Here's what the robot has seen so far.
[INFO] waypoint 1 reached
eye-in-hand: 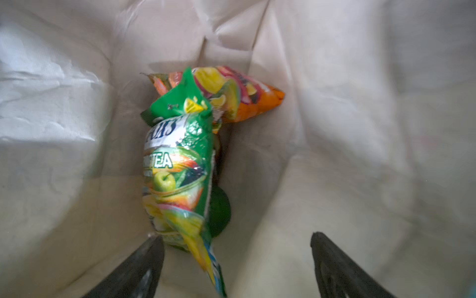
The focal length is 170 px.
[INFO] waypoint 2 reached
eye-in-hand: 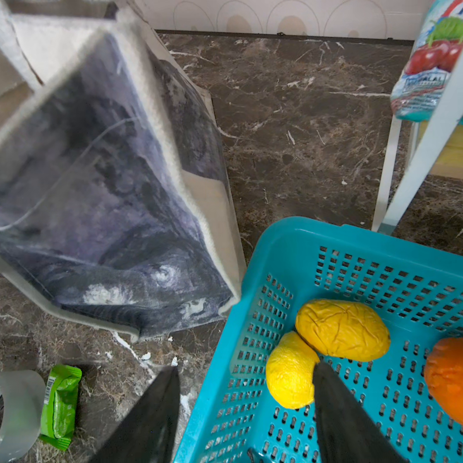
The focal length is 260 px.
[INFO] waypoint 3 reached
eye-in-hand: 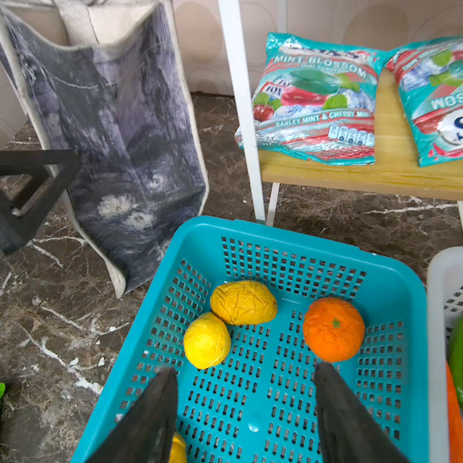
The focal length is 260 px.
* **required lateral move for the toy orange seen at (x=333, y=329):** right
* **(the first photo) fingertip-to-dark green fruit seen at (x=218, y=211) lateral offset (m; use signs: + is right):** -0.021
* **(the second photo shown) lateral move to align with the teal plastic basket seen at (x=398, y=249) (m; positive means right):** +0.116
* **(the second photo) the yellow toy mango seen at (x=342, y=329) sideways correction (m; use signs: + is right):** +0.086
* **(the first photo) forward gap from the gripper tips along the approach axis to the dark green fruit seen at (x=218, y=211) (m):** 0.086
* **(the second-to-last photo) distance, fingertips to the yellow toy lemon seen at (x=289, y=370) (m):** 0.155
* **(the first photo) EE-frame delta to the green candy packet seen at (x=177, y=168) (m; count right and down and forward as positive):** (-0.048, -0.011, +0.055)
